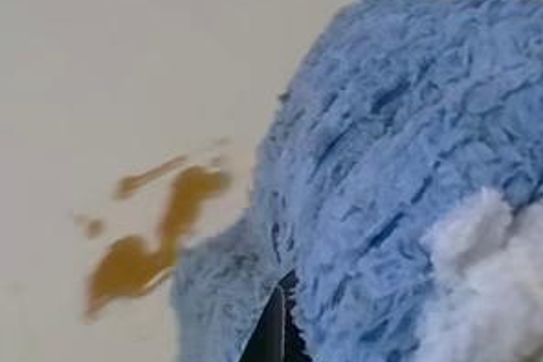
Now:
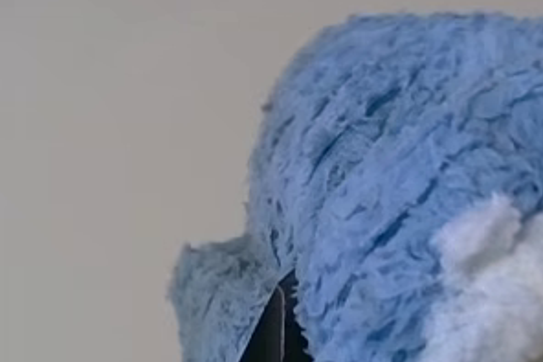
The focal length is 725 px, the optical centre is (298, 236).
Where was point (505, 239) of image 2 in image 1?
moved
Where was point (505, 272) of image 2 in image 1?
moved
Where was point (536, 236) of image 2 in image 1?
moved
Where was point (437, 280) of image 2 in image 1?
moved
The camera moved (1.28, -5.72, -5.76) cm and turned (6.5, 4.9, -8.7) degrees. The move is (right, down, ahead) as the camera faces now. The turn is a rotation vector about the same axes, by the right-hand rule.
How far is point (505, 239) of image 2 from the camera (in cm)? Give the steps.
Match in image 1: it moved, so can't triangulate
Depth ≈ 8.1 cm
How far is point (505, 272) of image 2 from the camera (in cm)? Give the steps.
Match in image 1: it moved, so can't triangulate
Depth ≈ 8.0 cm
